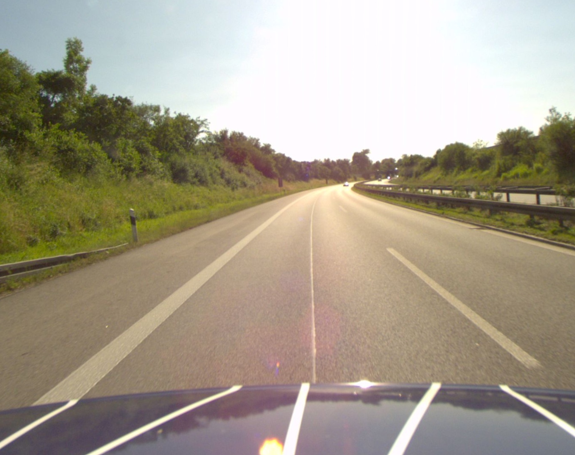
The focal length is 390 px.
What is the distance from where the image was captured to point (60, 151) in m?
20.4

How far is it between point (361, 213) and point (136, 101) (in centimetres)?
2165

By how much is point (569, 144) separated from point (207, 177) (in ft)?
114

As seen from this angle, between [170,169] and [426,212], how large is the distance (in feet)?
68.5

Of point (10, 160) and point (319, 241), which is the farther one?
point (10, 160)

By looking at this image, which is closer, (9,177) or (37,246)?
(37,246)

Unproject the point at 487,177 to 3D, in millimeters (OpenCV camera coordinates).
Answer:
(28647, -7138, 53260)

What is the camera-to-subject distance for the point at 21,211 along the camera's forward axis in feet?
44.7

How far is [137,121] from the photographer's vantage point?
2796 centimetres

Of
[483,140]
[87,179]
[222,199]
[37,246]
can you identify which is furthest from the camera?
[483,140]

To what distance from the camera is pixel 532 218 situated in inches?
406

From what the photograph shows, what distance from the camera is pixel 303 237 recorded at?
12.3 m

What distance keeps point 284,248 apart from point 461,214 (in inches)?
366

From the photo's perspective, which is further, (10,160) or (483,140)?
(483,140)

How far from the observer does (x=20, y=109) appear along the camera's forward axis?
18300 mm

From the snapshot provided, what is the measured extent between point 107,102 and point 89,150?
21.0 feet

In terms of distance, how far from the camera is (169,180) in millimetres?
30110

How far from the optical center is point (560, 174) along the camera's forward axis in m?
36.0

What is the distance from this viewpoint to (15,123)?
19.6 metres

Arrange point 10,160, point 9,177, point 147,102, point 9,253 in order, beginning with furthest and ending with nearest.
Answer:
point 147,102 > point 10,160 > point 9,177 > point 9,253

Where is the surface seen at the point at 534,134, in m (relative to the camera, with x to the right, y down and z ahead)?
(32.59, -12.30, 48.44)

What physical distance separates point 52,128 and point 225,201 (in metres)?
16.0

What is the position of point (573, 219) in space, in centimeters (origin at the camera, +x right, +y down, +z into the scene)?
(660, -21, 860)
